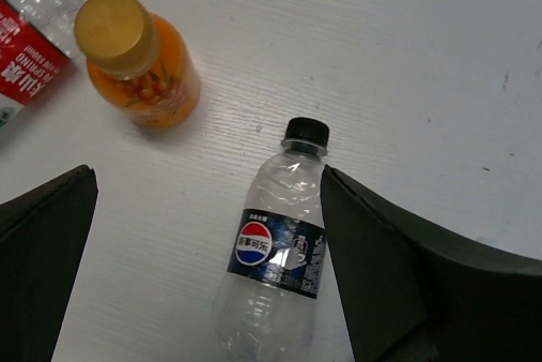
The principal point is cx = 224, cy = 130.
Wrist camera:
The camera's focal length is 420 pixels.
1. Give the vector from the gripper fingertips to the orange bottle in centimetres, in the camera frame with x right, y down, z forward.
[-3.9, -5.0, 7.7]
